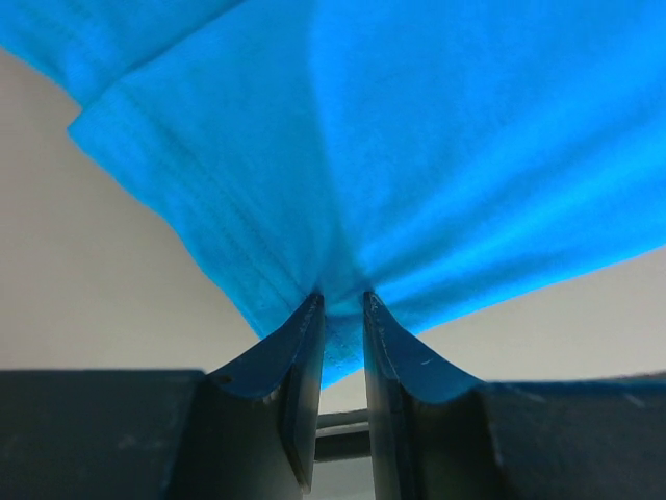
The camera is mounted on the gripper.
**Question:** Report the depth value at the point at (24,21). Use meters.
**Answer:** Approximately 0.095 metres

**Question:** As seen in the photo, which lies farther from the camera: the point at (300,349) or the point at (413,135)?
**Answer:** The point at (413,135)

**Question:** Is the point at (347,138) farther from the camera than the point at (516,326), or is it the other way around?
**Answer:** The point at (516,326)

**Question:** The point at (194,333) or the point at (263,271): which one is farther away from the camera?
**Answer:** The point at (194,333)

